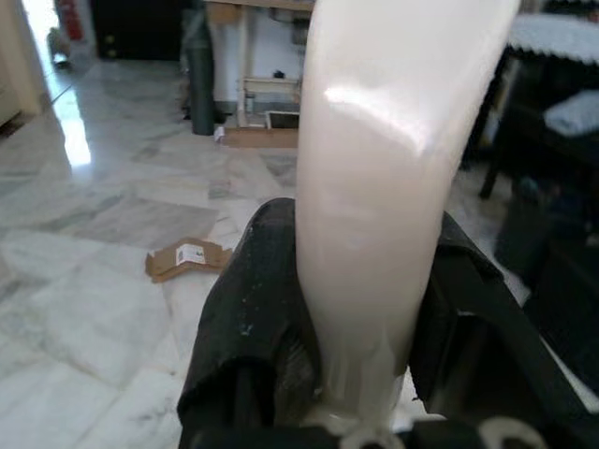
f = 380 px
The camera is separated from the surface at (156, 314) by 1.023 metres.
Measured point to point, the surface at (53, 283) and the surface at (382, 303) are 1.257 metres apart.
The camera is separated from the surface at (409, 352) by 0.070 metres.
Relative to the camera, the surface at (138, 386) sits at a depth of 0.855 metres.
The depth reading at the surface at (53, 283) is 1.084 metres.
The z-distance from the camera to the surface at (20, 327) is 0.948 metres.
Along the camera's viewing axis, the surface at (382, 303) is 0.060 metres out.
